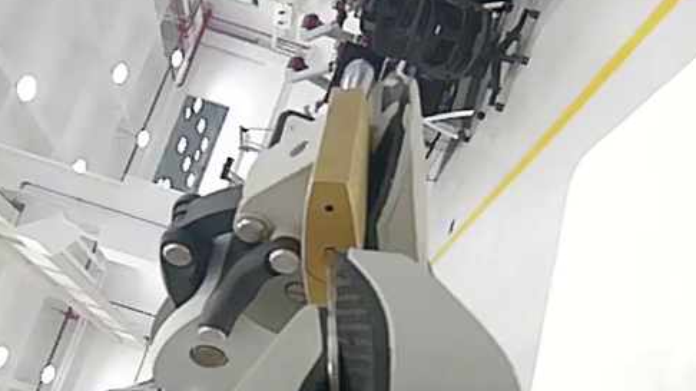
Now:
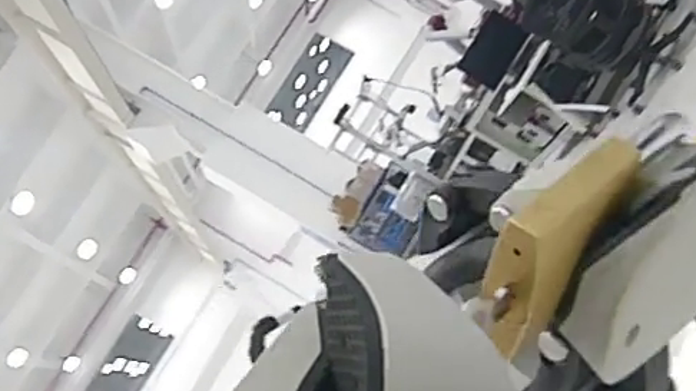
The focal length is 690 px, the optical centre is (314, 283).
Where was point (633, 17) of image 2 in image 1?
[475, 24]
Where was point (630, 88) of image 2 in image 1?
[488, 88]
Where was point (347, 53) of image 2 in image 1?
[221, 109]
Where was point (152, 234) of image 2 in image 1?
[64, 326]
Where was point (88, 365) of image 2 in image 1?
out of view
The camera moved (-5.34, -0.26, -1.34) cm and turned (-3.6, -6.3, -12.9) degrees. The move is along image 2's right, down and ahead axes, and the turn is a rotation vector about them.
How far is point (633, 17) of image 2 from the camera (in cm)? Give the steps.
Match in image 1: (475, 24)
Lens distortion: small
Without the rotation = (475, 24) rotated by (3.6, 6.3, 12.9) degrees = (625, 17)
Parallax in x = 625 - 633 = -8 px, too small to triangulate
Depth by eye: about 396.8 cm
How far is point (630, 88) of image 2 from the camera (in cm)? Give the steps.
Match in image 1: (488, 88)
Lens distortion: small
Without the rotation = (488, 88) rotated by (3.6, 6.3, 12.9) degrees = (622, 88)
Parallax in x = 622 - 630 = -8 px, too small to triangulate
Depth by eye: about 425.5 cm
